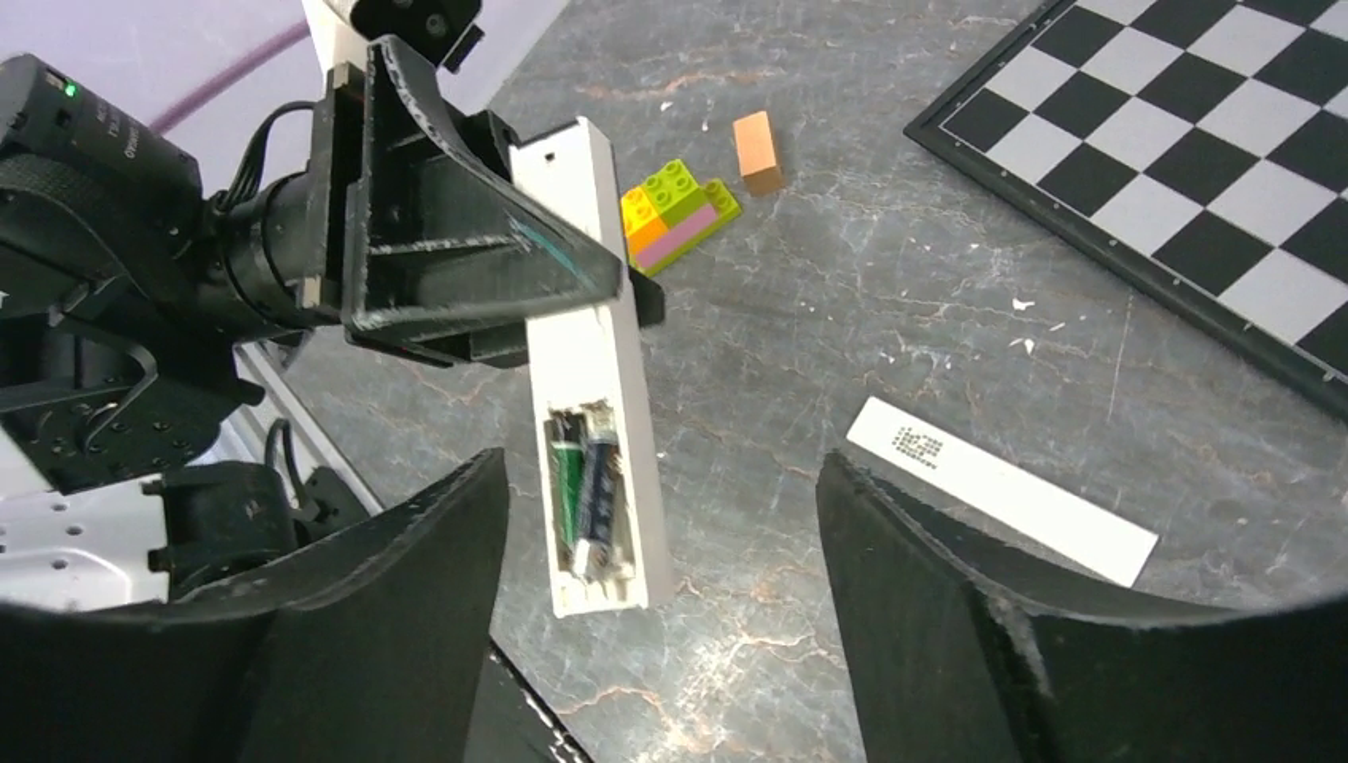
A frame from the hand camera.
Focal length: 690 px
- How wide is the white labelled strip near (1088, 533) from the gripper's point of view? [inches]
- 1.1 in
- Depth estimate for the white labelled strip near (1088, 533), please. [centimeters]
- 32.8 cm
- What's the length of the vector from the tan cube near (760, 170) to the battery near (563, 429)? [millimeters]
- 312 mm
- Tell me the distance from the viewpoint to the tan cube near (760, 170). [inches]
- 17.9 in
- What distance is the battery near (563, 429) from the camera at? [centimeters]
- 20.1 cm
